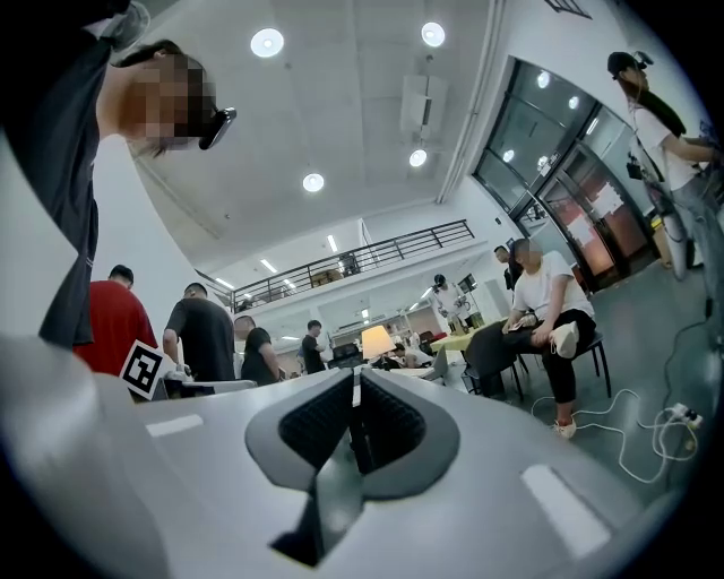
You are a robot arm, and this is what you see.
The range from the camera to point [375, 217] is 18 feet.
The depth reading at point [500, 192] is 12 feet.
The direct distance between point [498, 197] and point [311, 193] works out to 18 feet.
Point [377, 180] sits 17 feet from the camera.
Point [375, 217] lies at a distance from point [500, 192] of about 13 feet.
